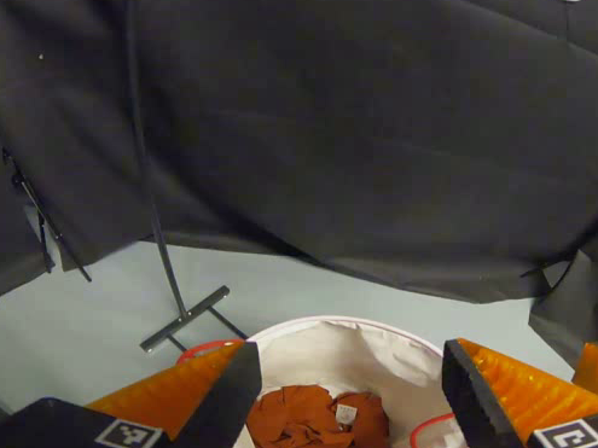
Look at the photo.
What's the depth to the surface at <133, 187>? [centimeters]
roughly 109.3 centimeters

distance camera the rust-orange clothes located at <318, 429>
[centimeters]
roughly 74.8 centimeters

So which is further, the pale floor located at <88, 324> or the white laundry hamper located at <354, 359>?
the pale floor

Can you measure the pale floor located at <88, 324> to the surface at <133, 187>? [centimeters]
roughly 52.4 centimeters

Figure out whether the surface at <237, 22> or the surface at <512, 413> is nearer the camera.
the surface at <512, 413>

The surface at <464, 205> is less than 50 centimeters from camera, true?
no

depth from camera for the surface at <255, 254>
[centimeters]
roughly 134.7 centimeters

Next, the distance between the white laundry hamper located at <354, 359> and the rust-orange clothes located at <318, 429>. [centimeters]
roughly 21.8 centimeters

